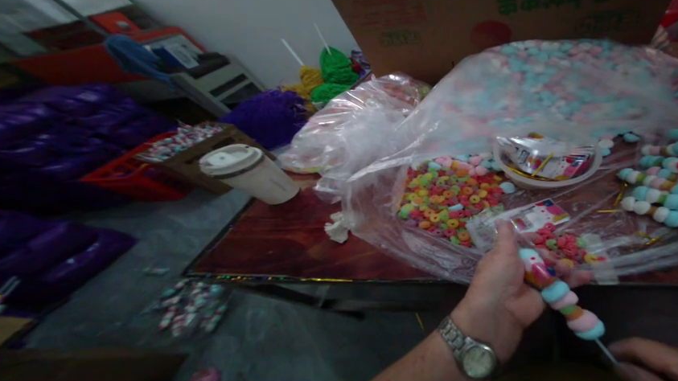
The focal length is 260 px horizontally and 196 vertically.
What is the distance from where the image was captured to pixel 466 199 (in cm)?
38.3

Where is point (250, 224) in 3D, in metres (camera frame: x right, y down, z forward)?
(-0.143, 0.076, 0.603)

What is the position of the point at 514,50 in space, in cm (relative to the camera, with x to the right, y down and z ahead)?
(33.7, -38.7, 40.6)

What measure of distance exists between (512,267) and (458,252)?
141mm

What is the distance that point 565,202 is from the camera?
1.004 feet

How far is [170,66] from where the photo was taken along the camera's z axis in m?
2.29

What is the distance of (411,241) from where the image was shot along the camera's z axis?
40.2cm

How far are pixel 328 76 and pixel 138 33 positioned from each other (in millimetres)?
1314

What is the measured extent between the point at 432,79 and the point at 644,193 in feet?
2.05

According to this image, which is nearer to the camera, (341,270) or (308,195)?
(341,270)

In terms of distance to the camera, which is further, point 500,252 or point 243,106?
point 243,106

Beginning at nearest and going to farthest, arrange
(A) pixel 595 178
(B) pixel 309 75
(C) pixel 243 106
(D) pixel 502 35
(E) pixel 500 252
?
(E) pixel 500 252 < (A) pixel 595 178 < (D) pixel 502 35 < (B) pixel 309 75 < (C) pixel 243 106

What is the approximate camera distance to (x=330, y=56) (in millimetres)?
1840

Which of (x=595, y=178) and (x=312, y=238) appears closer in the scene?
(x=595, y=178)

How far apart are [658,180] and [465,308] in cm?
35.5

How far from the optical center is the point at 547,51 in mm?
374

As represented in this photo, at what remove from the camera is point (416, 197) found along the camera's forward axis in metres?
0.43

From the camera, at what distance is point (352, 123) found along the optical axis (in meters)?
0.47

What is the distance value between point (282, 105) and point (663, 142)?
2.23m

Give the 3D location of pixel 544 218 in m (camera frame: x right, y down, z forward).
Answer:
(0.282, 0.063, 0.307)

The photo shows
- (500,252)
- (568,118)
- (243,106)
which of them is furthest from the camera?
(243,106)

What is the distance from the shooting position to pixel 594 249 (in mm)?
249

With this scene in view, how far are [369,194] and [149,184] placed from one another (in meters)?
1.93
